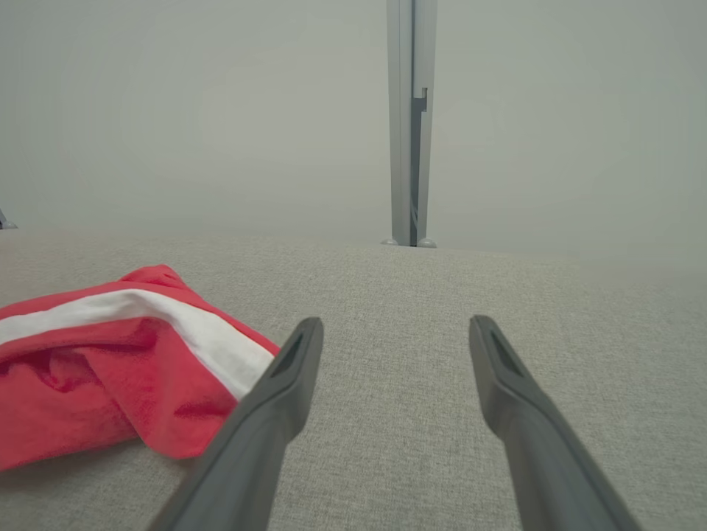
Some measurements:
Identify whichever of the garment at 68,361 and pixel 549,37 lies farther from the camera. Pixel 549,37 is the more distant one.
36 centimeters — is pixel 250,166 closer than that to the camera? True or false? false
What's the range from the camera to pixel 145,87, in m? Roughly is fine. Roughly 0.72 meters.
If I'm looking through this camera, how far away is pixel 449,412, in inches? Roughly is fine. Maybe 8 inches.
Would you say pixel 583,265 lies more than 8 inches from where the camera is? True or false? true
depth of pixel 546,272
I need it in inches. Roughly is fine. 13 inches, roughly.
